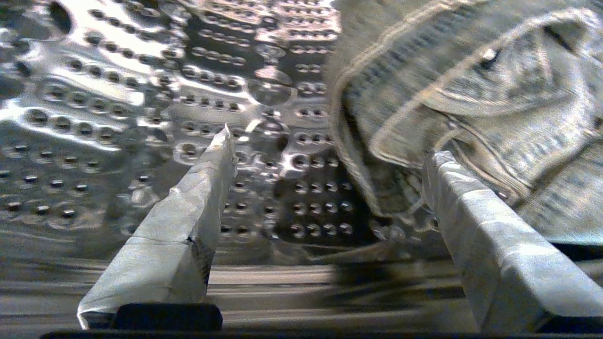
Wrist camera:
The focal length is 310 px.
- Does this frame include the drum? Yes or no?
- yes
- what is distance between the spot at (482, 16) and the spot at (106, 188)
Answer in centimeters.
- 21.9 cm
